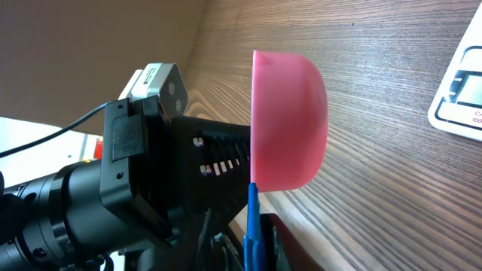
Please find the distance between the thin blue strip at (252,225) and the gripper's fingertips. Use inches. The thin blue strip at (252,225) is 0.6 inches away.
